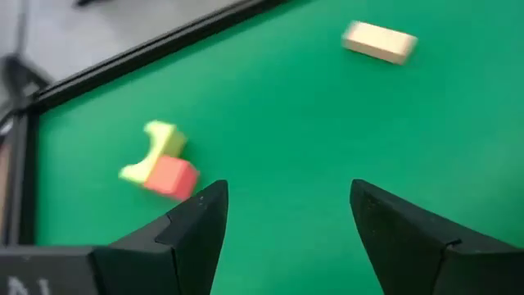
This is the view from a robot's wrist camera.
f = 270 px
Operator: What is the depth gap between the gripper fingertips and the tan block, along the approach direction only? Roughly is fine. Say it as you would aloud.
Robot: eight inches
Operator: how far r the fingers from the yellow arch
Roughly is fine. Say it as you would aloud.
Robot: seven inches
Operator: Estimate the left/right move needed to align the gripper with the tan block. Roughly is fine. Say it as you would aloud.
Robot: four inches to the right
Operator: In this wrist-cam shot, is the red cube right of the fingers?
Robot: nope
Operator: How far past the fingertips, in the pointing direction, is the red cube? Roughly is fine. Say it as you would aloud.
Robot: five inches
